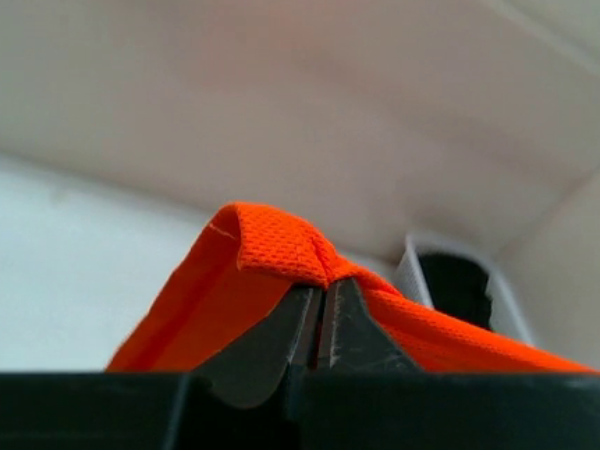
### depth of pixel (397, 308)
15.2cm

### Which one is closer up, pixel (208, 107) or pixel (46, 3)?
pixel (46, 3)

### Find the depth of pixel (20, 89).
78.1cm

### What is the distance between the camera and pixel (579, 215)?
103.1cm

